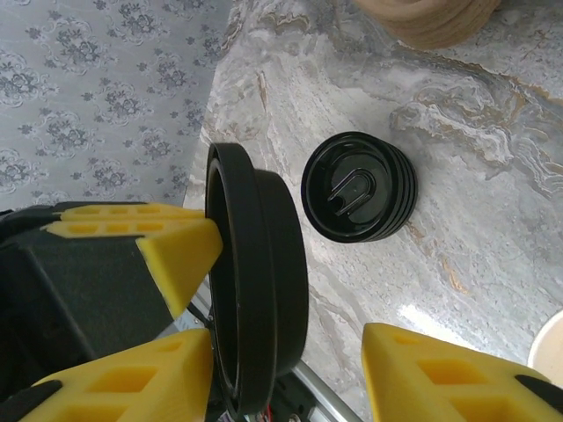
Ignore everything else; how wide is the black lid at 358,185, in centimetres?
Approximately 9.5 centimetres
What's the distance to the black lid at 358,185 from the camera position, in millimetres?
Approximately 289 millimetres
